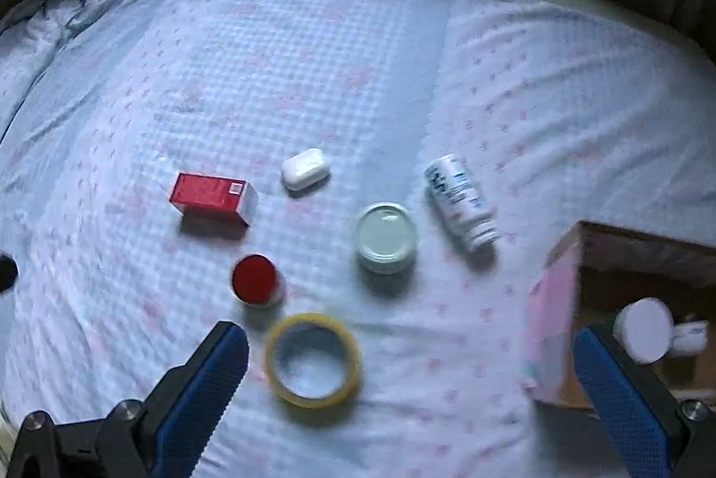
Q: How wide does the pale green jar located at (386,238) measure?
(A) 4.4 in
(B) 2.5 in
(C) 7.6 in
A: B
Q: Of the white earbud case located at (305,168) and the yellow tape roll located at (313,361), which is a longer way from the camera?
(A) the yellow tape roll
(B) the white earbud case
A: B
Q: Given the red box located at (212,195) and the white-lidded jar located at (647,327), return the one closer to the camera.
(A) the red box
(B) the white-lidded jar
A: B
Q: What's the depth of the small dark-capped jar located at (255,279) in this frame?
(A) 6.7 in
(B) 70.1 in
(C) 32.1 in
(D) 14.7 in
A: D
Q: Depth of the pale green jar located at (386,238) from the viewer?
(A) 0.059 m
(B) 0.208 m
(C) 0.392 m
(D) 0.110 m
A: C
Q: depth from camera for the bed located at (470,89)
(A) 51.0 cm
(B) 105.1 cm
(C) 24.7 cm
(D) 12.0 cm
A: A
